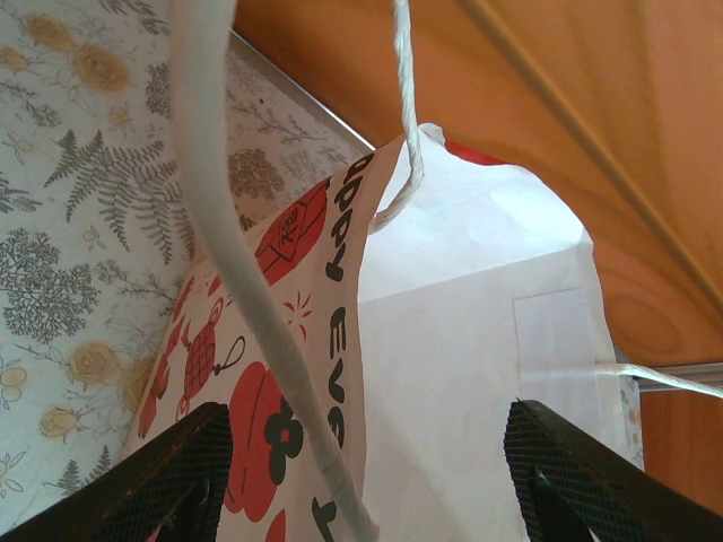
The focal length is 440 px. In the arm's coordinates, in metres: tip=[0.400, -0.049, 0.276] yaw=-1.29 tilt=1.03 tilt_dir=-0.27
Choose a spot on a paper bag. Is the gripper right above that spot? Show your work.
Paper bag: pixel (480, 299)
Going straight down, the gripper lands at: (103, 430)
Offset right in the picture ≈ 0.128 m
Offset up in the picture ≈ 0.065 m
Picture right, in the arm's axes = (cos(yaw), sin(yaw)) = (cos(-1.29), sin(-1.29)) = (0.277, -0.961)
Picture up, in the arm's axes = (-sin(yaw), cos(yaw)) = (0.961, 0.277)
Move = offset right × picture right + offset up × picture up = 0.128 × (0.277, -0.961) + 0.065 × (0.961, 0.277) = (0.098, -0.105) m
Target = tip + move = (0.400, -0.049) + (0.098, -0.105) = (0.498, -0.154) m
Distance to move = √(0.098² + (-0.105)²) = 0.144 m
Lined up (within 0.02 m)? 0.144 ≥ 0.02, so no
